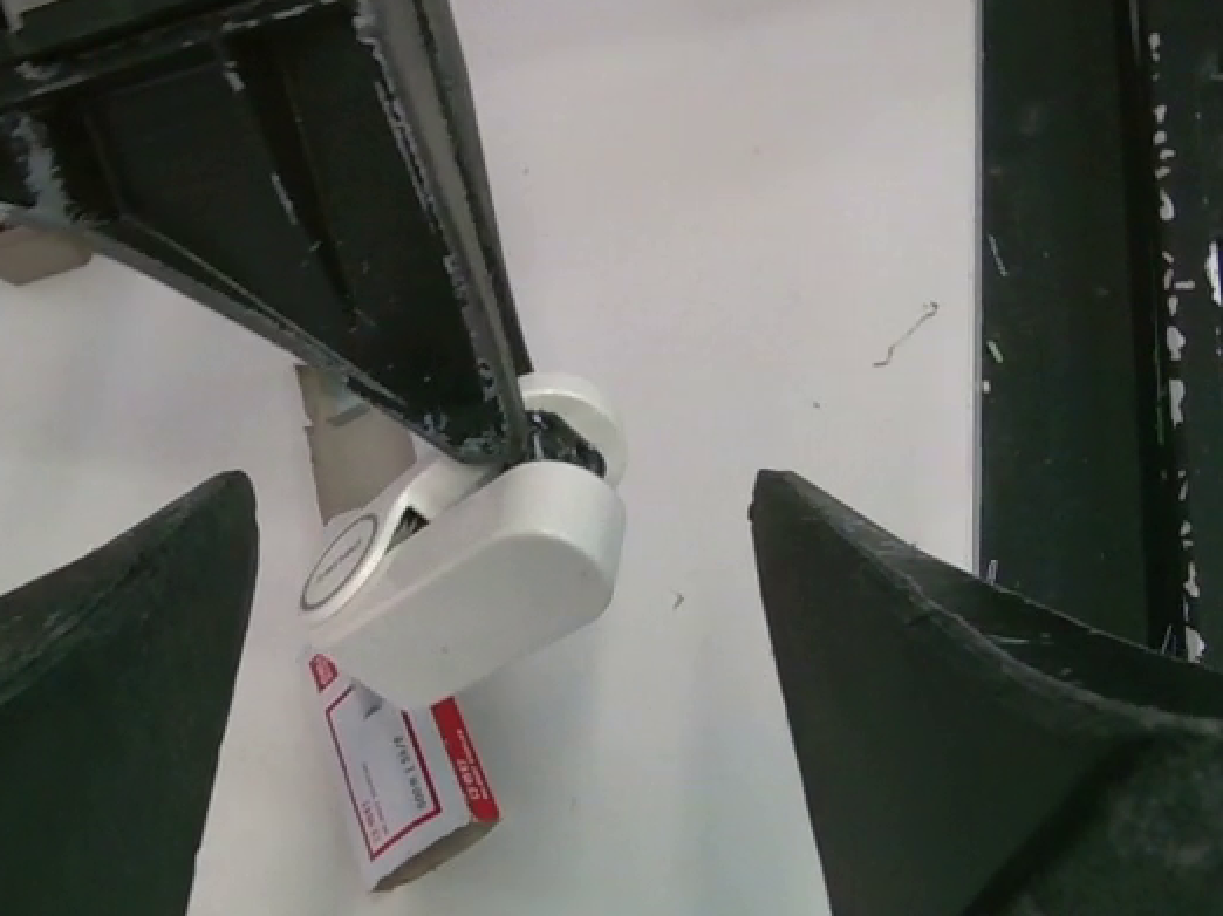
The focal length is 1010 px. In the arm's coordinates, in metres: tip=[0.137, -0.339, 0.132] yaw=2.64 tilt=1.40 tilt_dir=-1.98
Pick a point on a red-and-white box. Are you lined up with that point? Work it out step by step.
Red-and-white box: at (404, 760)
Where the gripper would land, going straight down: (515, 506)
Offset right in the picture ≈ -0.086 m
Offset up in the picture ≈ -0.018 m
Picture right, in the arm's axes = (cos(yaw), sin(yaw)) = (cos(2.64), sin(2.64)) = (-0.877, 0.481)
Picture up, in the arm's axes = (-sin(yaw), cos(yaw)) = (-0.481, -0.877)
Move = offset right × picture right + offset up × picture up = -0.086 × (-0.877, 0.481) + (-0.018) × (-0.481, -0.877) = (0.084, -0.026) m
Target = tip + move = (0.137, -0.339) + (0.084, -0.026) = (0.221, -0.365) m
Length of the move = √(0.084² + (-0.026)²) = 0.088 m
Lined up (within 0.02 m)? 0.088 ≥ 0.02, so no
